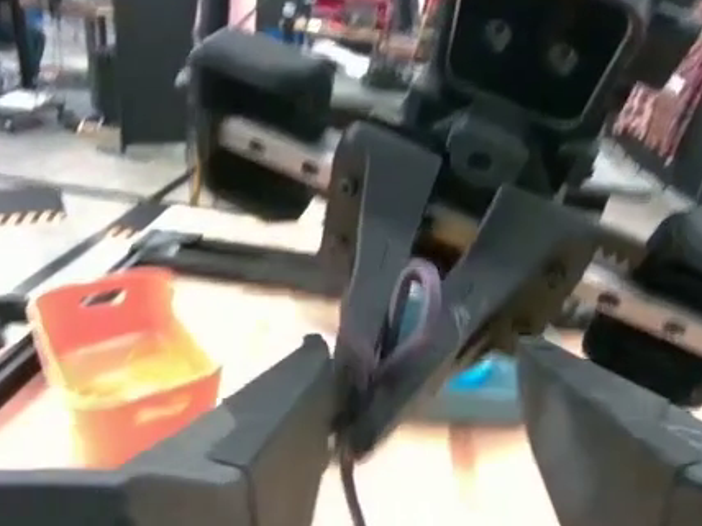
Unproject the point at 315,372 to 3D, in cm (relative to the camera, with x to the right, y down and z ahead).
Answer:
(-0.6, 1.8, 8.8)

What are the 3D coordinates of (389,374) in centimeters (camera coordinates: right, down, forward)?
(0.9, 2.5, 11.7)

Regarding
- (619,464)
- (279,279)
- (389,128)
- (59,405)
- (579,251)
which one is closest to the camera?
(619,464)

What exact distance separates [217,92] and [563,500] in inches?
5.73

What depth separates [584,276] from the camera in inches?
5.98

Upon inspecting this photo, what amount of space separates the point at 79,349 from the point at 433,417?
11.06 inches

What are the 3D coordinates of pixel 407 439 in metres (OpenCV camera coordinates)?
(0.041, 0.129, 0.384)

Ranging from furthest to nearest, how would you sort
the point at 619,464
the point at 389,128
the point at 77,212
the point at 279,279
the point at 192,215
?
the point at 77,212
the point at 192,215
the point at 279,279
the point at 389,128
the point at 619,464

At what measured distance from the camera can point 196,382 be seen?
0.338 m

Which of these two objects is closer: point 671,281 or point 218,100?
point 671,281

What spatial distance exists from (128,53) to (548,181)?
11.769 ft

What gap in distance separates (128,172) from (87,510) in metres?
3.636

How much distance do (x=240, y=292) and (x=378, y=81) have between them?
0.543 meters

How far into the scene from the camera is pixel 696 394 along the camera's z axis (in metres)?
0.158

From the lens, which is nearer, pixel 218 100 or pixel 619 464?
pixel 619 464

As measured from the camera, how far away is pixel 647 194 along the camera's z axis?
0.844 meters

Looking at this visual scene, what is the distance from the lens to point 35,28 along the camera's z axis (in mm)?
3915

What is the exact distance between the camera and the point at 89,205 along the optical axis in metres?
2.857

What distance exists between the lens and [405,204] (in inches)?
5.52

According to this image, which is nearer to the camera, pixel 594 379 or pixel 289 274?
pixel 594 379

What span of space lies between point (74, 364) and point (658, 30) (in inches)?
16.86

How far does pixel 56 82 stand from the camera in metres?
4.479

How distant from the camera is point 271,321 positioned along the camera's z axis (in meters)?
0.506
